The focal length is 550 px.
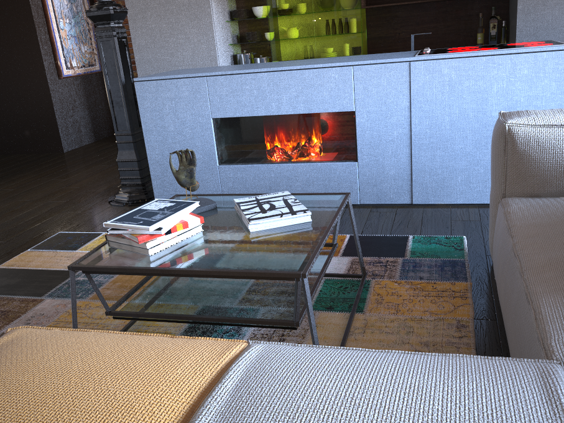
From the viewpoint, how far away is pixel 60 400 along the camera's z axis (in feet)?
3.42

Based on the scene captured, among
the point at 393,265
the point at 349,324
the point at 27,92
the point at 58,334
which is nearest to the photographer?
the point at 58,334

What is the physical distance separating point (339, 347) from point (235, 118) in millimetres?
2338

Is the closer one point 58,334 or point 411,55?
point 58,334

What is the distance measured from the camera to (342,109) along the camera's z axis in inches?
124

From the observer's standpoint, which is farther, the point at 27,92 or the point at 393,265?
the point at 27,92

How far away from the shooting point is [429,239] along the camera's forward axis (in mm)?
2689

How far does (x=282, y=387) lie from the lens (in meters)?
1.02

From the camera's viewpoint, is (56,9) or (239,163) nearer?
(239,163)

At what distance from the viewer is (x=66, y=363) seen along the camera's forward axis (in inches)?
46.8

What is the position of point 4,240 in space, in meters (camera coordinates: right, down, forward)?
(-1.67, 0.17, 3.34)

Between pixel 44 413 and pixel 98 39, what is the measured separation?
3.08 meters

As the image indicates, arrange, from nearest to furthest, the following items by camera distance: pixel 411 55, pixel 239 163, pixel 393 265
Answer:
pixel 393 265, pixel 411 55, pixel 239 163

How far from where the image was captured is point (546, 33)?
15.6 ft

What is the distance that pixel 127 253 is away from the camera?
5.82 feet

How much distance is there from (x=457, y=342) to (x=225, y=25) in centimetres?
481

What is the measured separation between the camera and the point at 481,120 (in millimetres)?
2959

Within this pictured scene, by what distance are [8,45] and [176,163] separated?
134 inches

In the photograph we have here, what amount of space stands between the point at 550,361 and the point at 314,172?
2303 mm

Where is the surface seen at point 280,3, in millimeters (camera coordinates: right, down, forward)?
(-18, -2106, 5618)

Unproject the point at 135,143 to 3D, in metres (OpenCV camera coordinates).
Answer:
(-1.00, -0.47, 3.79)

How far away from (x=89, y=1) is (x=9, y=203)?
10.9ft

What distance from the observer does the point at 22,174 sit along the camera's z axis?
5136mm
